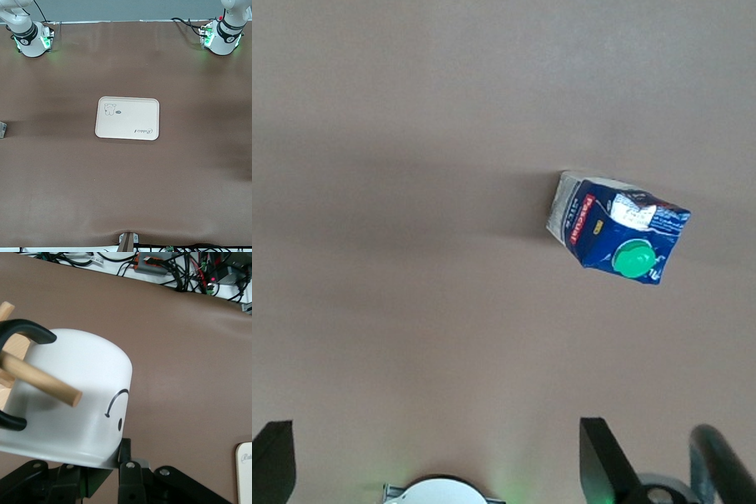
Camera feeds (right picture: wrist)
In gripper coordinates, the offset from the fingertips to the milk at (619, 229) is one hundred thirty-one millimetres right, fifty-one millimetres up and two hundred twenty-three millimetres forward.
